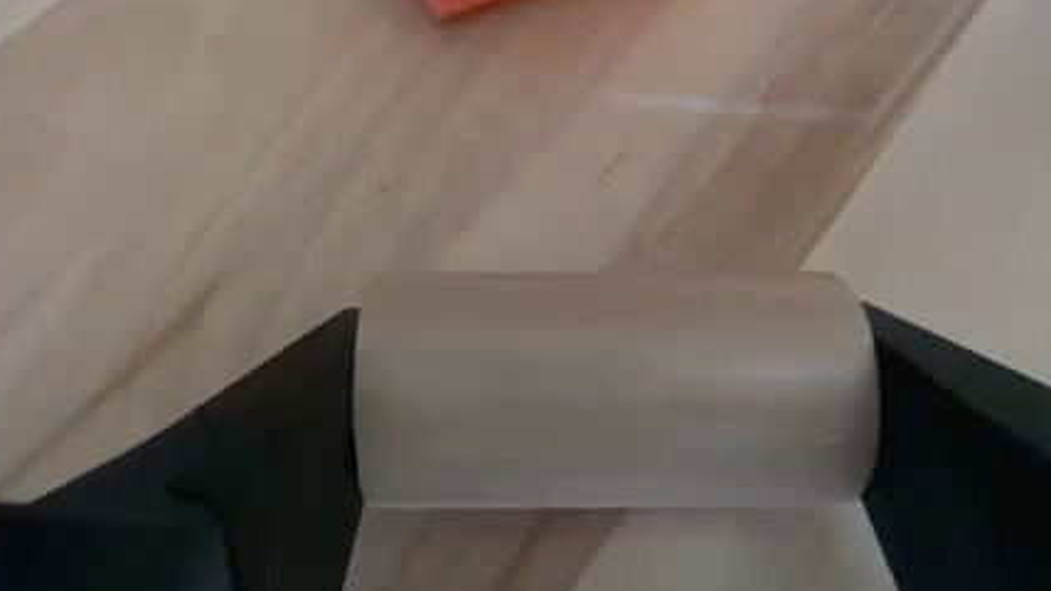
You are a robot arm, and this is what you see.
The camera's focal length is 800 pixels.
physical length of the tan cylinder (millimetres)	60
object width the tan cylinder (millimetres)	27
